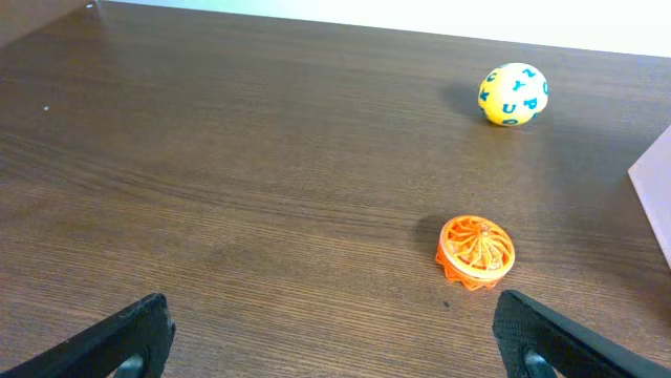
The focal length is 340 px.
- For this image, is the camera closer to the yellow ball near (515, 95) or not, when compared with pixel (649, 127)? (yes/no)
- yes
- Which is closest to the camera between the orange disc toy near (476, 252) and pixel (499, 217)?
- Going with the orange disc toy near (476, 252).
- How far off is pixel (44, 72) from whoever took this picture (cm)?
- Around 43.2 centimeters.
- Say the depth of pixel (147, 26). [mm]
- Pixel (147, 26) sits about 537 millimeters away.
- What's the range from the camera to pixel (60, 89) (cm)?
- Depth: 40.6 centimeters.
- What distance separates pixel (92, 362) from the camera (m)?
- It's roughly 0.066 meters from the lens.
